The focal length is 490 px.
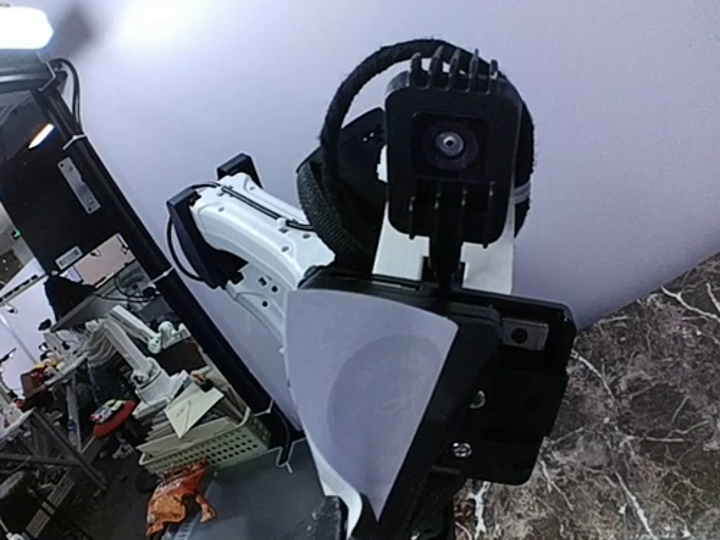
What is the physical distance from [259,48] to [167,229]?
29.1 centimetres

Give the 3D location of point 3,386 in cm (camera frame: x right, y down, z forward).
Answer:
(-225.4, 75.3, 250.9)

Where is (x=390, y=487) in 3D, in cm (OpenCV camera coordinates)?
(0.8, 5.4, 11.5)

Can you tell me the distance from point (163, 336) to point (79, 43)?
0.805 m

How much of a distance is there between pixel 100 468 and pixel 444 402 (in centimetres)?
405.9

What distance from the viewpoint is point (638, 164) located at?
601mm

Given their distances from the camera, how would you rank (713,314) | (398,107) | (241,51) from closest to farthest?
(398,107) → (713,314) → (241,51)

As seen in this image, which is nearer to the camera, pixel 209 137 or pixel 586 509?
pixel 586 509

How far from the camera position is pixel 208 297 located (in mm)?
743

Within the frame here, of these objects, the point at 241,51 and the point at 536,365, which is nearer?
the point at 536,365

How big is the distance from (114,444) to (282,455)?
11.208 ft

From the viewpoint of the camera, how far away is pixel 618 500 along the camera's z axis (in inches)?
15.41

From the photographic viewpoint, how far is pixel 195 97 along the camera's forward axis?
0.623m

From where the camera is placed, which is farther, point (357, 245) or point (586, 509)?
point (586, 509)

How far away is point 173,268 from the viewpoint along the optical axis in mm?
722

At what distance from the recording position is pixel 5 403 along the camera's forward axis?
8.005 feet

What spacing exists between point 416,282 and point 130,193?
0.639 metres

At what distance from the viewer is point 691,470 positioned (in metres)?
0.364

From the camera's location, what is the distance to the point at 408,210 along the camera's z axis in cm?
14.4

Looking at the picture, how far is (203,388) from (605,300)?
0.703m

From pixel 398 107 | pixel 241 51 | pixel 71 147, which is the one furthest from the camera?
pixel 71 147

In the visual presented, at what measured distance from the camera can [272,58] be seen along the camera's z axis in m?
0.597

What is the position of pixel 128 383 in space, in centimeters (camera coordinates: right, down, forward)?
(-157.3, 78.3, 306.1)
